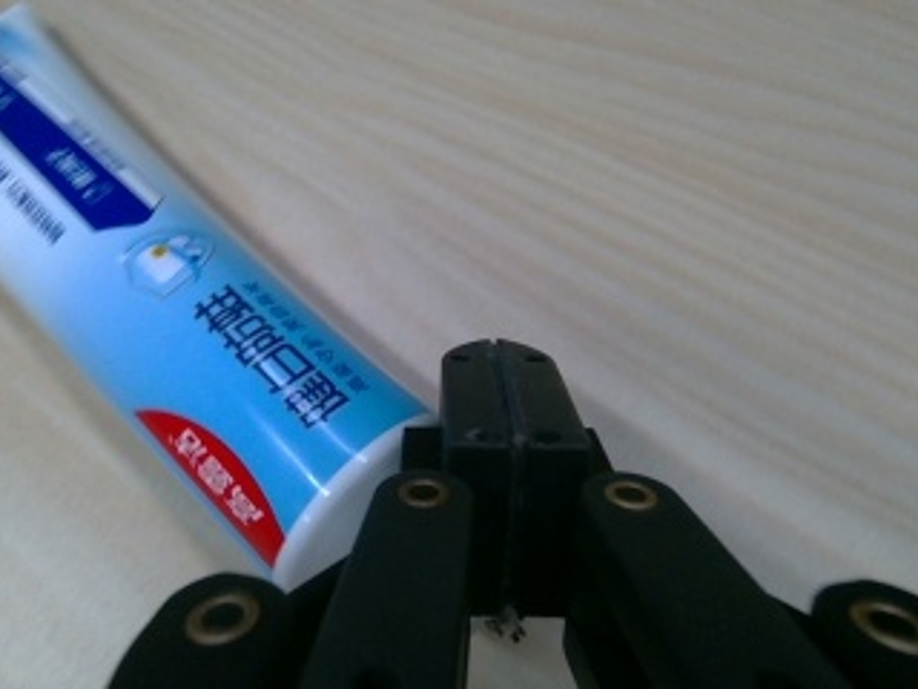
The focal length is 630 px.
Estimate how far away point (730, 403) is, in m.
0.132
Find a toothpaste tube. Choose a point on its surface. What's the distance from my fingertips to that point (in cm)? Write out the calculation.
Where the fingertips would meet: pixel (478, 380), depth ≈ 11.2 cm
Toothpaste tube: pixel (242, 386), depth ≈ 11.5 cm
Ahead = object depth − fingertip depth = 11.5 − 11.2 = 0.3 cm
Right of the fingertips ≈ -4.3 cm
Down from the fingertips ≈ 0.1 cm
Total distance = √(ahead² + right² + down²) = √(0.3² + (-4.3)² + 0.1²) = 4.3 cm
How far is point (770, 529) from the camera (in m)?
0.120
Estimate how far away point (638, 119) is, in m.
0.169
